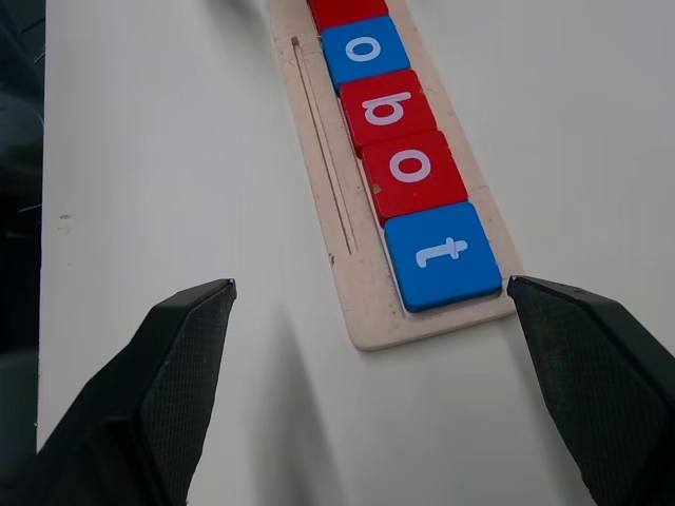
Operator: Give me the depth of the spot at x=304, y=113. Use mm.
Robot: Approx. 158 millimetres.
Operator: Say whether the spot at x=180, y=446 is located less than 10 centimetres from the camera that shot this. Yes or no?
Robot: Yes.
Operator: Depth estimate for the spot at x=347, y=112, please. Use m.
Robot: Approx. 0.15 metres.
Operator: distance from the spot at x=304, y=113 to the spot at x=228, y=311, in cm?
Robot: Approx. 9 centimetres.
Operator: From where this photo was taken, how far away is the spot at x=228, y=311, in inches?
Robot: Approx. 4 inches.
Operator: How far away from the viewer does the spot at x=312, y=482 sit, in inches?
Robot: Approx. 4 inches.
